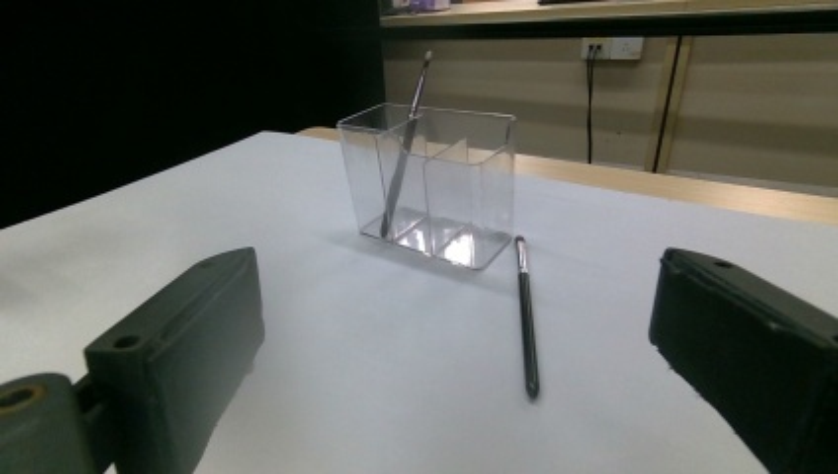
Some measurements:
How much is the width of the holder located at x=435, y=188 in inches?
5.2 inches.

